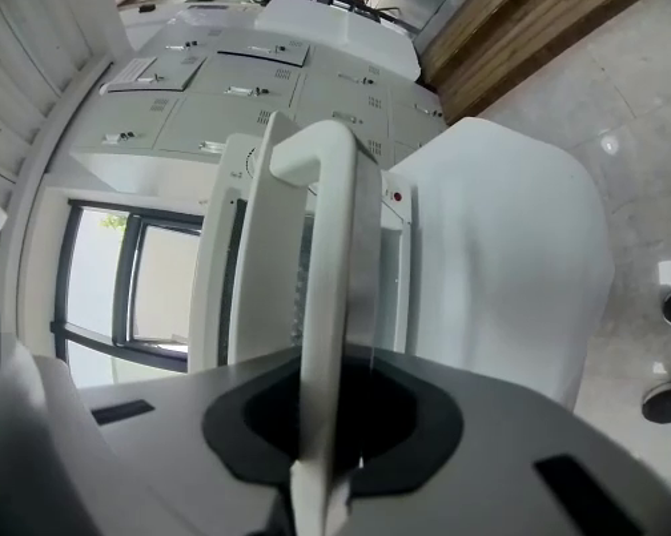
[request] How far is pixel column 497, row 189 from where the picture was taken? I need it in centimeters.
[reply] ~16.6 centimetres
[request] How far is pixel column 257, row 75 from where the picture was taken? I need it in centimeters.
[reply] ~58.8 centimetres
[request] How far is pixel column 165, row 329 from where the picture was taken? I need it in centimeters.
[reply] ~112.7 centimetres
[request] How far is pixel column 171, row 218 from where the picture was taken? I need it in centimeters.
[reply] ~103.6 centimetres
